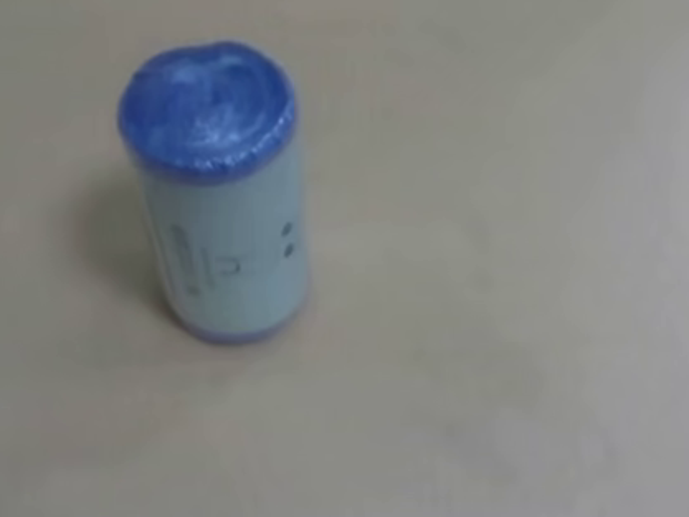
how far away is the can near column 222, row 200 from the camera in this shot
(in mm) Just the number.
368
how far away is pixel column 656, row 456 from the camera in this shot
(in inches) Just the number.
16.3
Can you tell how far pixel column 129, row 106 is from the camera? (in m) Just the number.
0.369
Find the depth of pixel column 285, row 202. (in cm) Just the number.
38.5
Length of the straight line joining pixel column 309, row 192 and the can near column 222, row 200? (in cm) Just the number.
13.5
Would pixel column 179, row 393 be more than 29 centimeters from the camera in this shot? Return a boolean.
true
